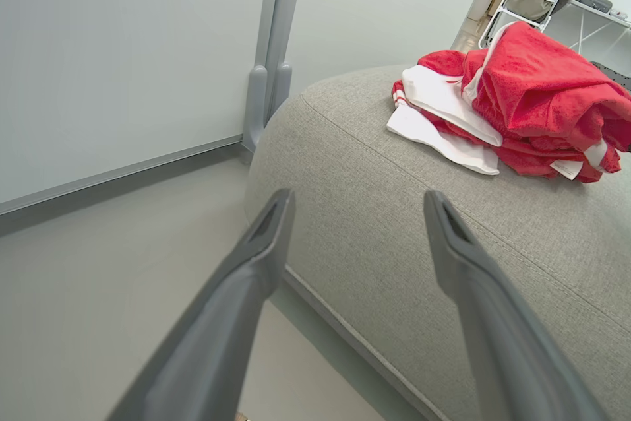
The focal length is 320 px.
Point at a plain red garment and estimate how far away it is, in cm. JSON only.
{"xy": [564, 114], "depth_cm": 27.5}
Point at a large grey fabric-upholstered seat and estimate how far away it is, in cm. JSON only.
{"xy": [588, 243], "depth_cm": 29.3}
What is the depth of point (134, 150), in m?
0.536
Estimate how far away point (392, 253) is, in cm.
32.6
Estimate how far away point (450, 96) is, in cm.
34.3
